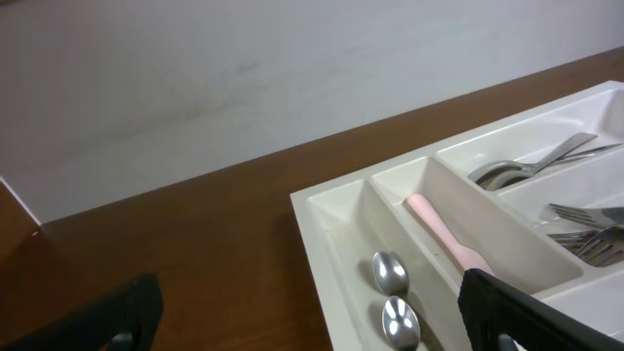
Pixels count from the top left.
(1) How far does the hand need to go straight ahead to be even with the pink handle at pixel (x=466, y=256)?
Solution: Still 0.158 meters.
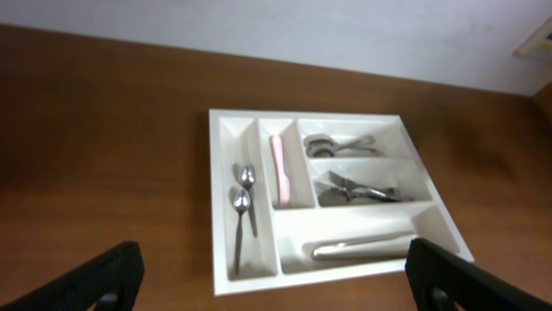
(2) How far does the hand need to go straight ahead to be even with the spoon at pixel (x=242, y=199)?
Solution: Still 0.317 meters.
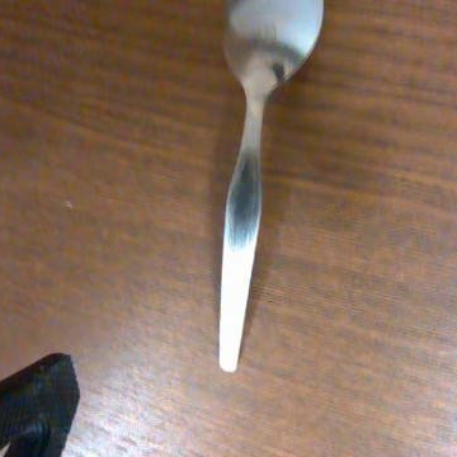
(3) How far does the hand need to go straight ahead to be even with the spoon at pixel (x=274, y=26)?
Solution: Still 0.058 meters.
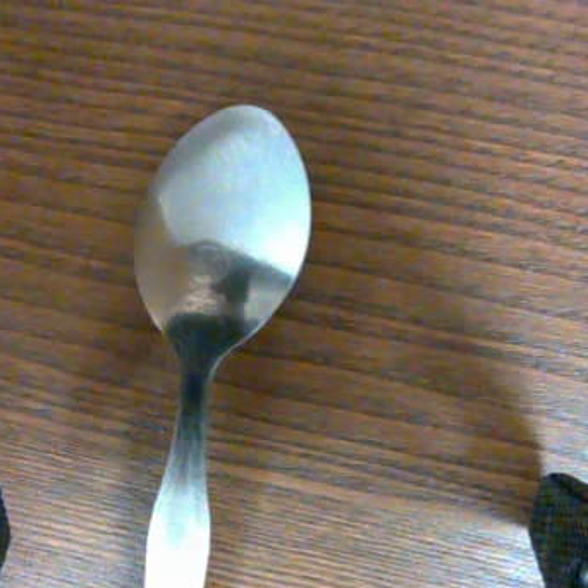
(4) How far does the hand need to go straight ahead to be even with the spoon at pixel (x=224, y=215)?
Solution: Still 0.016 meters.
